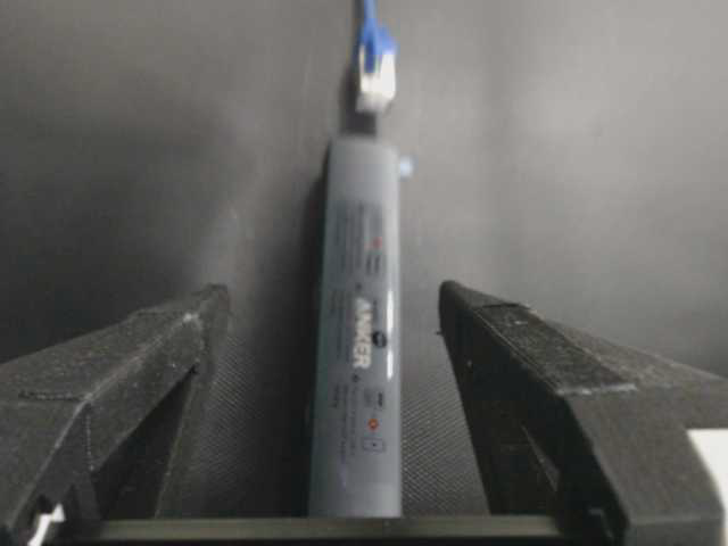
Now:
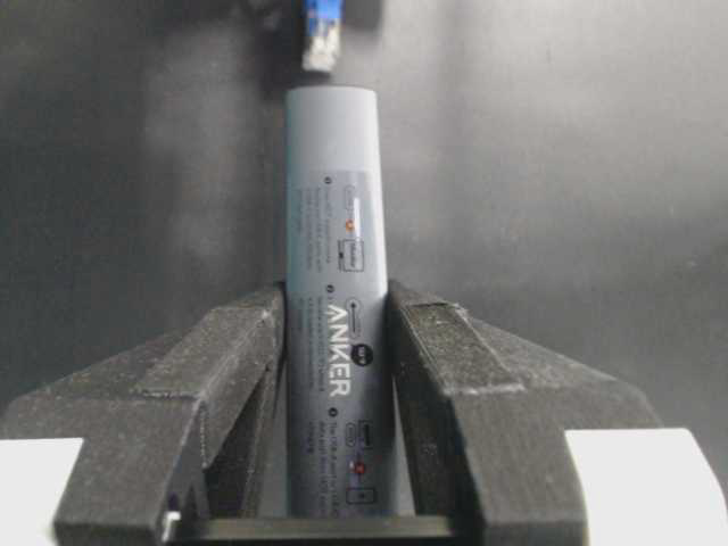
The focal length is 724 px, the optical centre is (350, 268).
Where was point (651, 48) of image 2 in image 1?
[699, 88]
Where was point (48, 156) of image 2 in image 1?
[67, 133]
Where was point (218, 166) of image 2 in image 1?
[256, 157]
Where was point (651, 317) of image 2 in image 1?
out of view
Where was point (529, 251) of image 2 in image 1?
[595, 271]
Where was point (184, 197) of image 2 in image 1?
[216, 185]
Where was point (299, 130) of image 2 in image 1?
moved
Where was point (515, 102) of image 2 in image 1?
[568, 125]
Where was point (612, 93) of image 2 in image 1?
[666, 125]
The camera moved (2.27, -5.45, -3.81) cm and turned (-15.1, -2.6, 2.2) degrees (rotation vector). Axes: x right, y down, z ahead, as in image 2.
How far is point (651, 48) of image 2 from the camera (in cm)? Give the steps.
Same point in image 1: (699, 88)
Lens distortion: small
Corrected for the turn = (699, 88) rotated by (15.1, 2.6, -2.2) degrees = (772, -159)
Shift in y = -159 − 48 = -207 px
Pixels from centre = -159 − 268 = -427 px
Depth = (focal length × move down − pixels from centre × move ahead) / shift = (724 × (-5.45) − (-427) × (-3.81)) / (-207) = (-3945.8 − 1626.87) / (-207) = -5572.67 / (-207) = 26.9 cm
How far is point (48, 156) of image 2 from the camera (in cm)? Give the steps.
Same point in image 1: (67, 133)
Lens distortion: small
Corrected for the turn = (67, 133) rotated by (15.1, 2.6, -2.2) degrees = (73, -64)
Shift in y = -64 − 156 = -220 px
Pixels from centre = -64 − 268 = -332 px
Depth = (focal length × move down − pixels from centre × move ahead) / shift = (724 × (-5.45) − (-332) × (-3.81)) / (-220) = (-3945.8 − 1264.92) / (-220) = -5210.72 / (-220) = 23.7 cm
